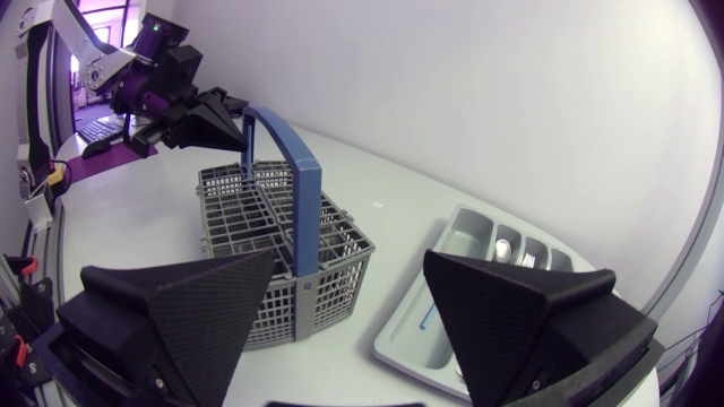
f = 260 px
the surface at 276,171 z distance from camera (cm): 34
estimated depth of the surface at 421,102 (cm): 70
distance camera to the surface at 315,172 (cm): 16
the surface at 367,128 camera range (cm): 83
farther target (the surface at 335,16, the surface at 259,34): surface at 259,34
viewer distance to the surface at 473,218 (cm): 47
